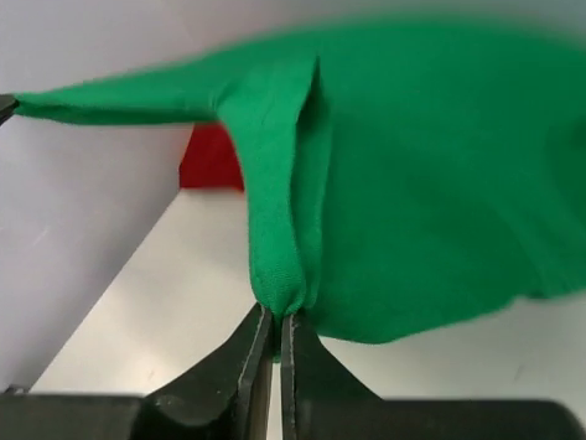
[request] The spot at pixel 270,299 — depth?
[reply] 13.8 centimeters.
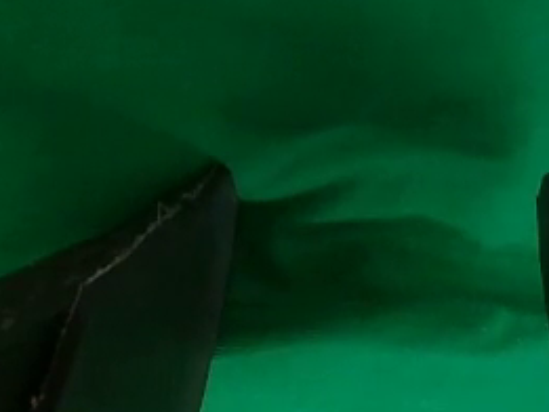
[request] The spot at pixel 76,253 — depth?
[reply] 11.0 centimeters.
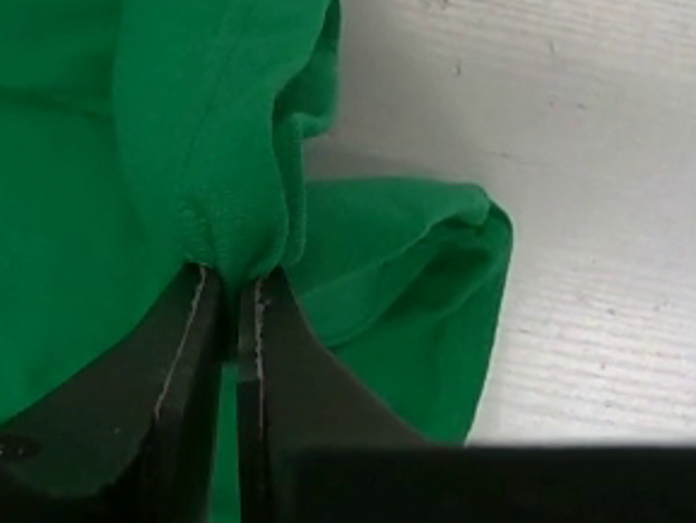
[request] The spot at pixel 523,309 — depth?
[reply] 32.7 centimeters.
